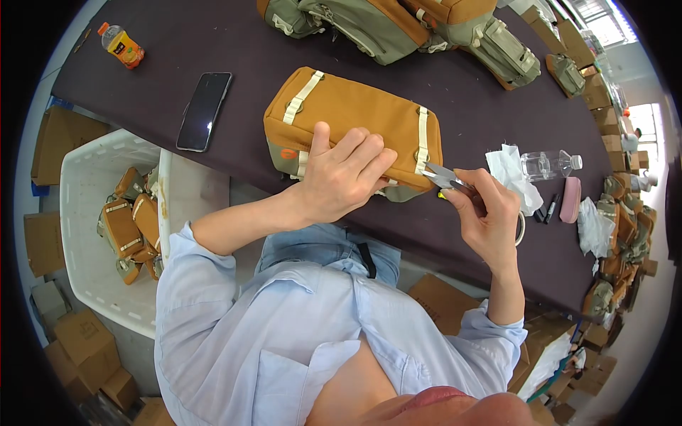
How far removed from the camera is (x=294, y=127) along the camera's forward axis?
0.661 feet

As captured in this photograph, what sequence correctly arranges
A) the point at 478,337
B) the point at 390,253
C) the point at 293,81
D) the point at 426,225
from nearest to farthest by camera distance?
1. the point at 293,81
2. the point at 478,337
3. the point at 426,225
4. the point at 390,253

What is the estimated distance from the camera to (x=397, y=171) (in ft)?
0.750

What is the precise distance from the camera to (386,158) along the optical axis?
0.698ft

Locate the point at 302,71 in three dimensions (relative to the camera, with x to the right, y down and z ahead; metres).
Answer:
(-0.062, -0.182, 0.236)

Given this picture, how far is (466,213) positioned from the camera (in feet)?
0.703

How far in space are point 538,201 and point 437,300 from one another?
72.8 cm

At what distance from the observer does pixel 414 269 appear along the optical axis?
1.205 meters

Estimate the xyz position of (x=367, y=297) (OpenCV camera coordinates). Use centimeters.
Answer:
(2.2, 11.2, 26.6)

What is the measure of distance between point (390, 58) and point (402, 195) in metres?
0.247

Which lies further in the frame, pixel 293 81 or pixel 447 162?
pixel 447 162

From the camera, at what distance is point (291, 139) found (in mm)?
211

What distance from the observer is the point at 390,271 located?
568mm

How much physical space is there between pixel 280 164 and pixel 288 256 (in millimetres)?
262

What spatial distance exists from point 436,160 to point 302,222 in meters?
0.175

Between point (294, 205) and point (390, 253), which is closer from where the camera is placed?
point (294, 205)

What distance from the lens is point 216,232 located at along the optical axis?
0.832 feet

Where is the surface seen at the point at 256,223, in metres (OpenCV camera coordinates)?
(-0.118, 0.015, 0.257)

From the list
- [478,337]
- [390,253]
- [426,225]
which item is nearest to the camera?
[478,337]

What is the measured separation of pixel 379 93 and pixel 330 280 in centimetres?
25.6

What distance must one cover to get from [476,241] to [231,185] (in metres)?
1.105

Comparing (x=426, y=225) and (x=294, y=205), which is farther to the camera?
(x=426, y=225)

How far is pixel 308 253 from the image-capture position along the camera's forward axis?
1.547ft
